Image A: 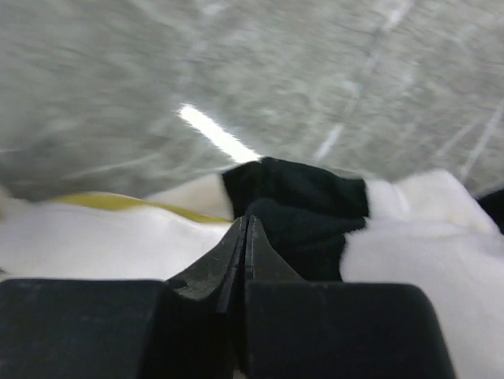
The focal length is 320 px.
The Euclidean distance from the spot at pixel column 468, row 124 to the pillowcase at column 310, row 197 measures 13.0 centimeters.
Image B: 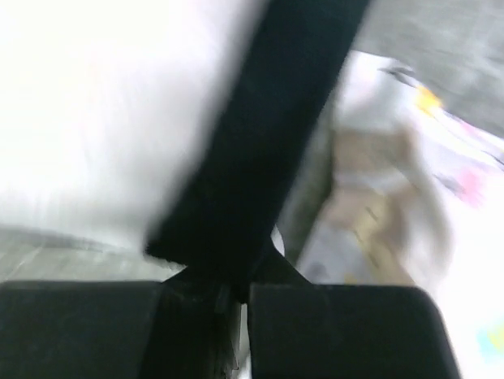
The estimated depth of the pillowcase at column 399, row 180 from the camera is 15.8 centimeters.
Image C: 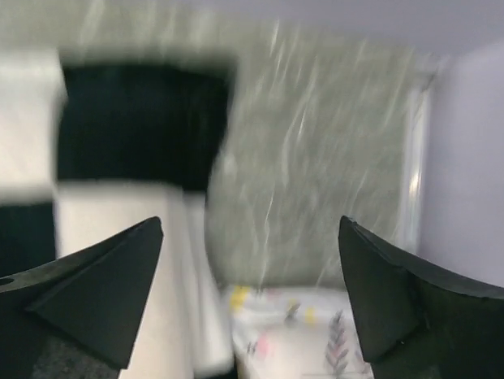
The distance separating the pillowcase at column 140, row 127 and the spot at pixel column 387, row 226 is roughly 28.3 centimeters.
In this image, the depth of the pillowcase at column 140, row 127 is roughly 27.8 centimeters.
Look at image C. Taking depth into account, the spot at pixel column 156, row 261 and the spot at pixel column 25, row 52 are 23.7 centimeters apart.
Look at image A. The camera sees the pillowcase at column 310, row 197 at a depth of 22.3 centimeters.
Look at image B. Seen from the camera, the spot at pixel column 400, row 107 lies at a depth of 15.9 centimeters.
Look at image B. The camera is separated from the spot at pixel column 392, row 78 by 16.3 centimeters.
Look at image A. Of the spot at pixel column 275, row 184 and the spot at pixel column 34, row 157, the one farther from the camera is the spot at pixel column 34, row 157.
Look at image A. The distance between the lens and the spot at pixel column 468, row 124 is 22.9 centimeters.
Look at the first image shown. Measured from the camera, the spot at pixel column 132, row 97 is 26.3 centimeters away.
